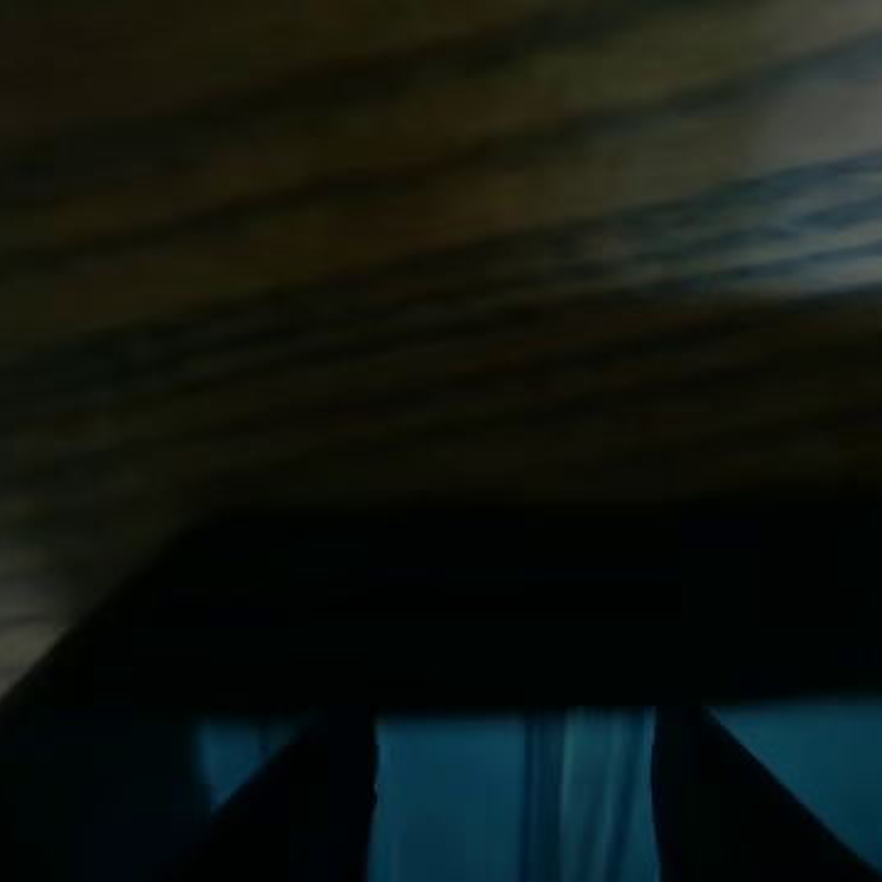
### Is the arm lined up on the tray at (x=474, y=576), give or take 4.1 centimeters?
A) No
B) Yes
B)

